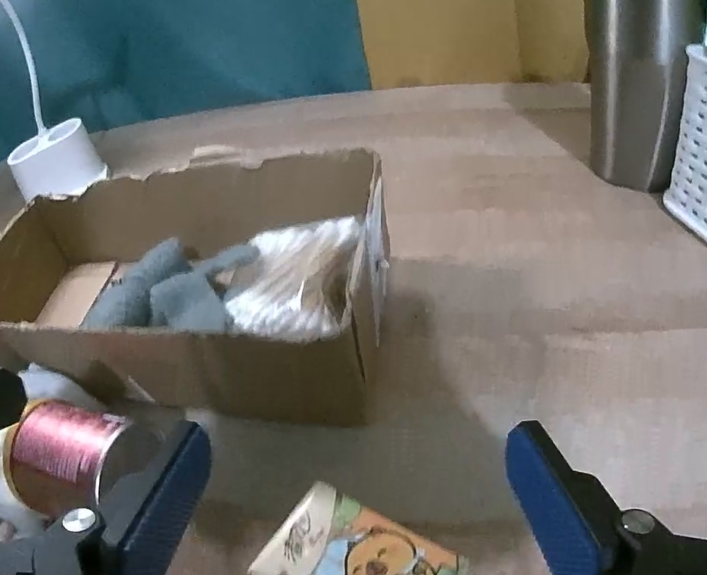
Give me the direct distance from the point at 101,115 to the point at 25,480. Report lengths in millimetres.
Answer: 541 mm
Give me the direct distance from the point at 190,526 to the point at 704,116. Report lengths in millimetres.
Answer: 344 mm
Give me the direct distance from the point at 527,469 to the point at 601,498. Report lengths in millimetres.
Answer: 22 mm
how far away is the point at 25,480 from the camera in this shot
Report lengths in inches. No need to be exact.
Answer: 6 in
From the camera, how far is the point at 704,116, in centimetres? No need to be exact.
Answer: 20 cm
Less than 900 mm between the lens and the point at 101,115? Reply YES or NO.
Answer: YES
